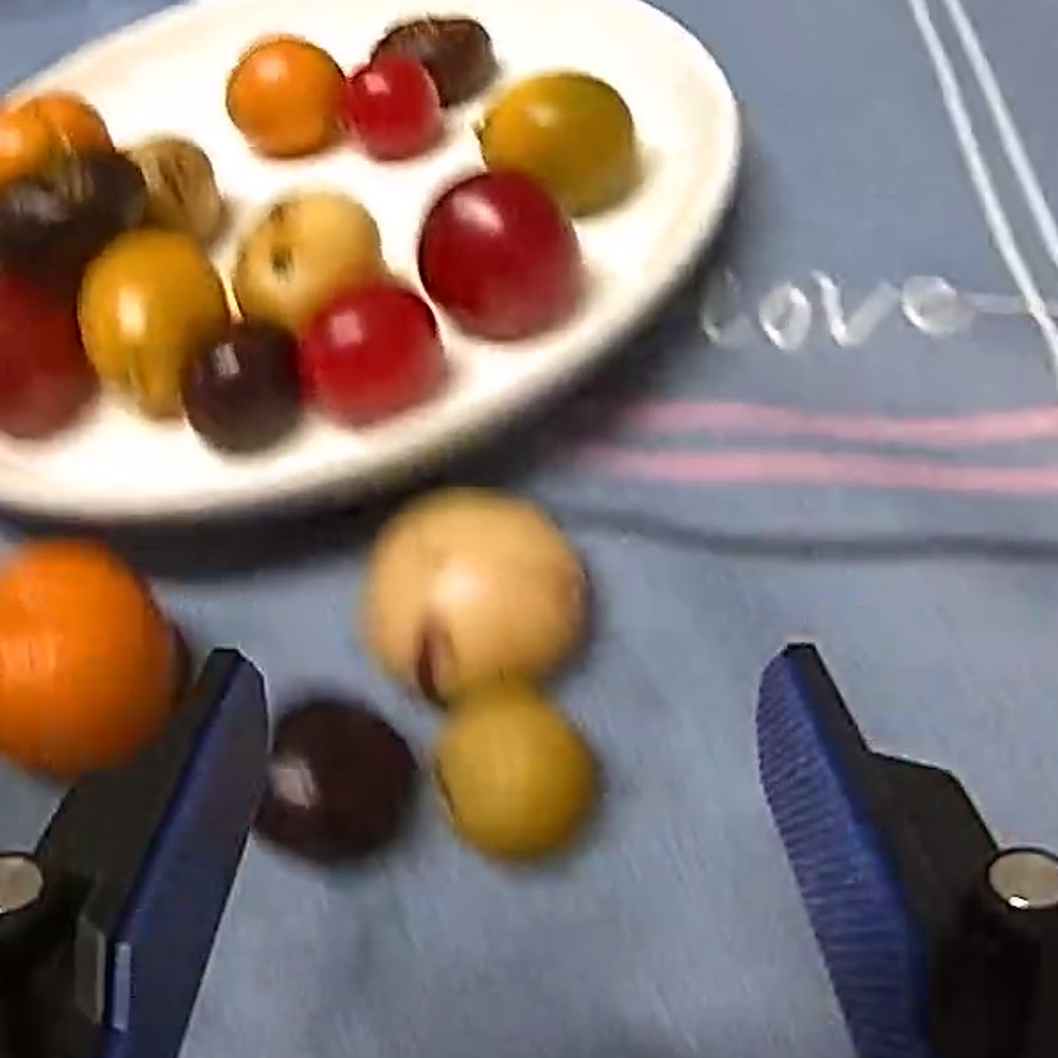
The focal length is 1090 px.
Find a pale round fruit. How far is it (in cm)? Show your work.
Location: (478, 595)
Opposite edges: (359, 619), (580, 562)
Span in pixels = √((580 − 359)² + (619 − 562)²) = 228 px
Actual span ≈ 4.1 cm
Distance from the camera = focal length × actual span ÷ span in pixels = 1090 × 4.1 ÷ 228 = 19.6 cm
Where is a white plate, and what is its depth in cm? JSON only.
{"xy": [193, 43], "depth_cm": 37.1}
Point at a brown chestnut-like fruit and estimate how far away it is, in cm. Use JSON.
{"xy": [340, 770], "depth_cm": 17.1}
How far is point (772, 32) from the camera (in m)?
0.353
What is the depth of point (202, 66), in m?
0.371
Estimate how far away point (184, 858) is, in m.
0.087
